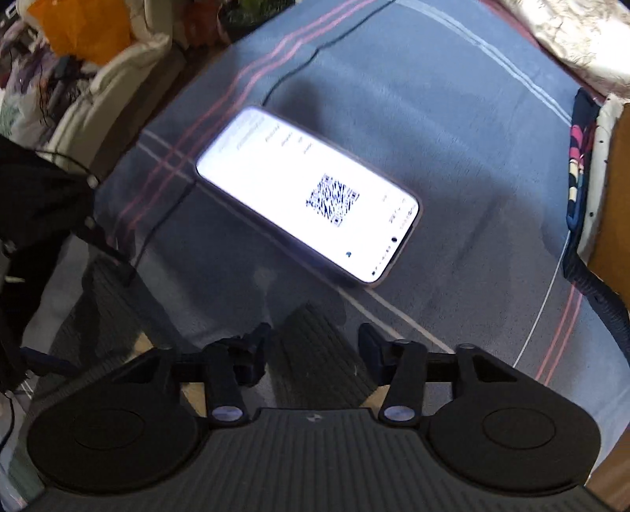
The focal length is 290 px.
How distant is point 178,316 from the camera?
0.186 meters

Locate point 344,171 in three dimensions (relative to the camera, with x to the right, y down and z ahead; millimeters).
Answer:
(21, -59, 201)

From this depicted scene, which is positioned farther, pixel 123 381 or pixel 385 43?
pixel 385 43

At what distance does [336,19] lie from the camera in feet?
0.834

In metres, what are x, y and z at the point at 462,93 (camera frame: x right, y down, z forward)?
(0.142, -0.153, 0.221)

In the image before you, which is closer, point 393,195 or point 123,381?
point 123,381

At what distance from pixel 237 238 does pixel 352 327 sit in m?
0.099

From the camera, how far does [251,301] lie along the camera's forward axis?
0.188m

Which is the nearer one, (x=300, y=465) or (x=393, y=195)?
(x=300, y=465)

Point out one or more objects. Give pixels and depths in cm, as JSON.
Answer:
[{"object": "lit phone", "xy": [308, 193], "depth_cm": 19.7}]

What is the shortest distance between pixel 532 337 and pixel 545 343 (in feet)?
0.057

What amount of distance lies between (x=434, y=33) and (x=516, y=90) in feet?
0.379

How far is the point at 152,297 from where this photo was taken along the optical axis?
19.0 cm

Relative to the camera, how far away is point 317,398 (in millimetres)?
172

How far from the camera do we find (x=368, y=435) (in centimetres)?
4.8

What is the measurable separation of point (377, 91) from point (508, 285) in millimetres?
196

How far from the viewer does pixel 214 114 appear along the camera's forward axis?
22.4cm

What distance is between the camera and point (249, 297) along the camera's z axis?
188 millimetres
